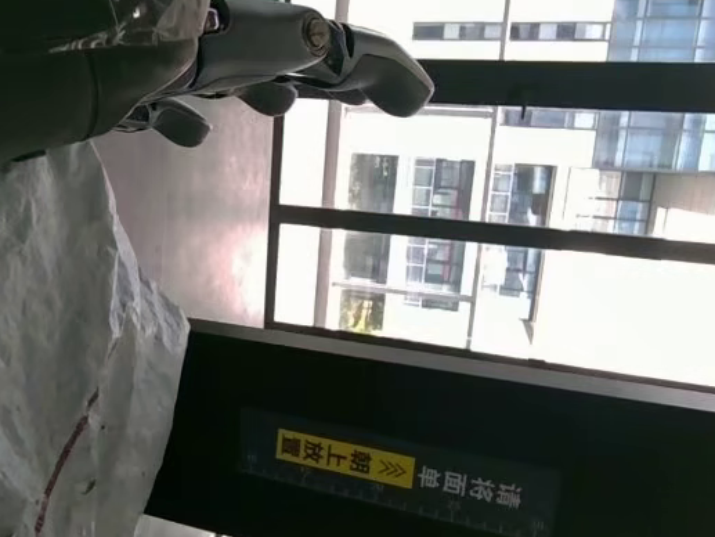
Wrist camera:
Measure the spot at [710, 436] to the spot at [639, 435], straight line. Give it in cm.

3.2 centimeters.

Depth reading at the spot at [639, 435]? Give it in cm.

33.0 centimeters.

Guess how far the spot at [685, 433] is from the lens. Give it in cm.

32.6 centimeters.

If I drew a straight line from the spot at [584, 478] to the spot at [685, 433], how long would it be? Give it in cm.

5.4 centimeters.

